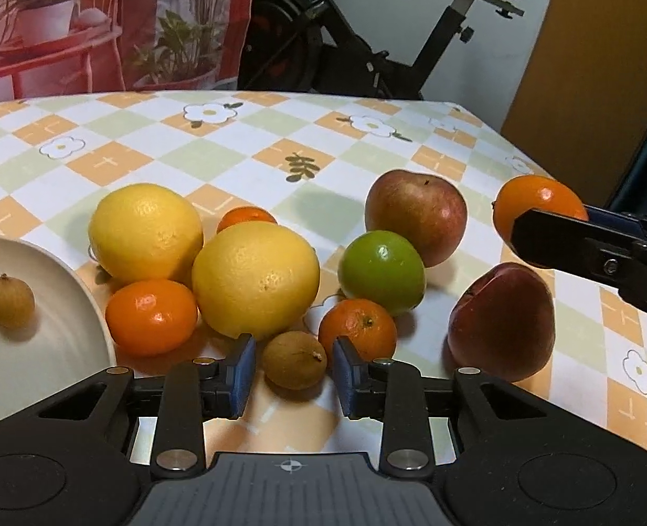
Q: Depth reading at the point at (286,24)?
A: 115.8 centimetres from the camera.
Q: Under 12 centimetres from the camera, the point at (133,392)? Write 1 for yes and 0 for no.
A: 1
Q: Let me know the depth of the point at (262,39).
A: That's 122.6 centimetres.
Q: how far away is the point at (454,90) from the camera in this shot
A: 131.6 centimetres.
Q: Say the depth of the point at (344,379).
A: It's 12.0 centimetres away.
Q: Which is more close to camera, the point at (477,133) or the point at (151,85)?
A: The point at (477,133) is nearer.
